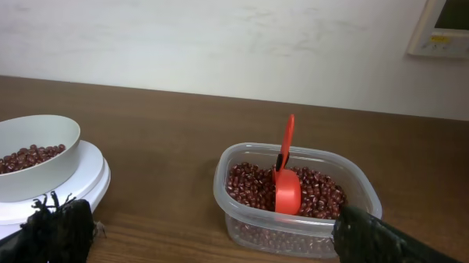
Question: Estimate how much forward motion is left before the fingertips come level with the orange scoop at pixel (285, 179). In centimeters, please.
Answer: 15.2

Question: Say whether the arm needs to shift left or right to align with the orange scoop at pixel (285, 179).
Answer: right

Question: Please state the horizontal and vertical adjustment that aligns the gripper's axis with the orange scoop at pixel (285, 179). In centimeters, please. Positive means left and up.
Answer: (-7.3, -9.8)

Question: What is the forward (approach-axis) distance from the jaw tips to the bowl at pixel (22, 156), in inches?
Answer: 7.2

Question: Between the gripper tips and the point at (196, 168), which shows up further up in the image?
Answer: the point at (196, 168)

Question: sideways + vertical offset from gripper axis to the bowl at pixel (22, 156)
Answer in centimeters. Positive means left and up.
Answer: (23.5, -9.0)

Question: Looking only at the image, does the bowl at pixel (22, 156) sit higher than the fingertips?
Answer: yes

